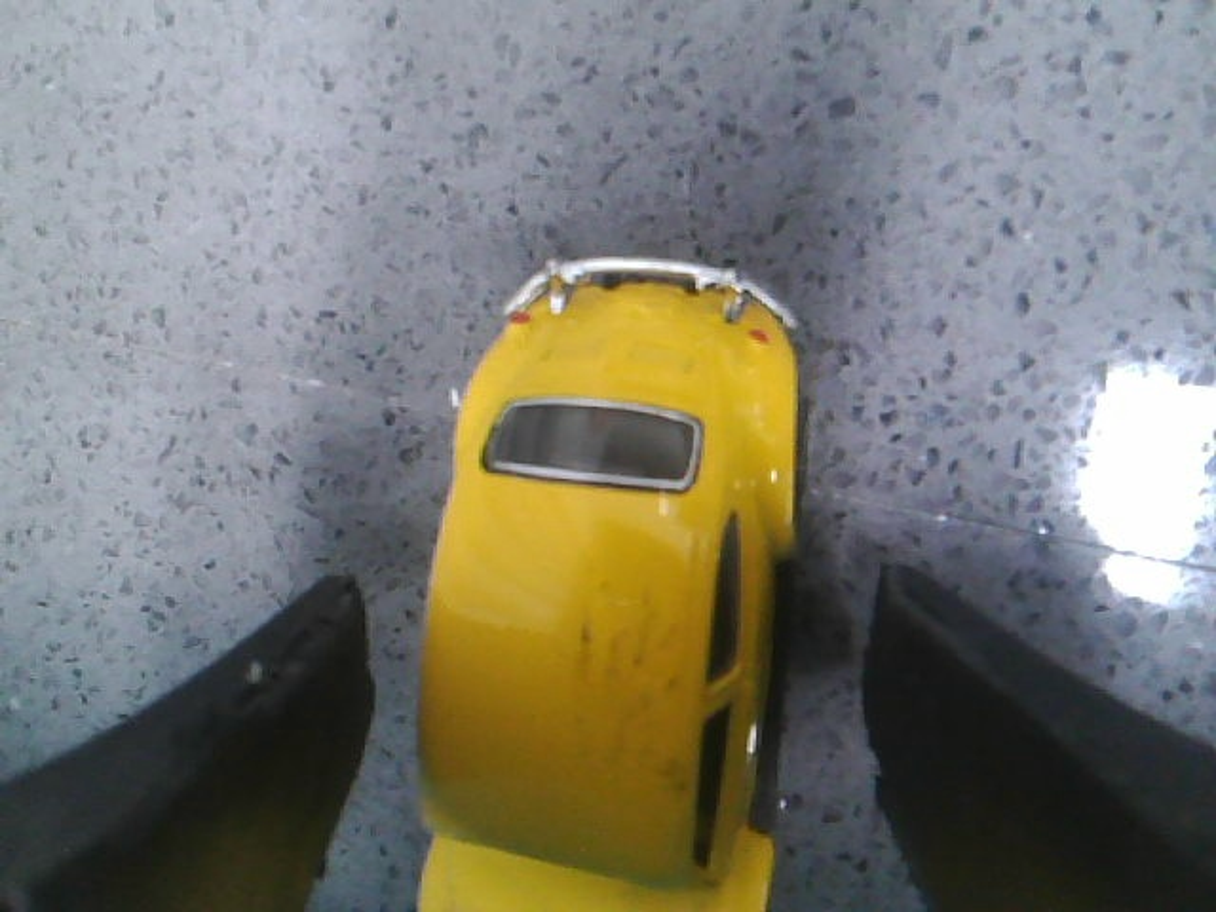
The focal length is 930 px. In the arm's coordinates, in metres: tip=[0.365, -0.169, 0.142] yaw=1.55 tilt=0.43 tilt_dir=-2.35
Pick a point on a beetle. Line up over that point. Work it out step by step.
Beetle: pixel (599, 629)
Spot straight below the gripper: (606, 684)
Error right in the image ≈ 0.003 m
Error up in the image ≈ 0.011 m
Image right, in the arm's axes = (cos(yaw), sin(yaw)) = (cos(1.55), sin(1.55)) = (0.021, 1.000)
Image up, in the arm's axes = (-sin(yaw), cos(yaw)) = (-1.000, 0.021)
Move = error right × image right + error up × image up = 0.003 × (0.021, 1.000) + 0.011 × (-1.000, 0.021) = (-0.011, 0.003) m
New position = tip + move = (0.365, -0.169) + (-0.011, 0.003) = (0.354, -0.166) m
Distance to move = √((-0.011)² + 0.003²) = 0.011 m
Lined up before moving (within 0.02 m)? 0.011 < 0.02, so yes
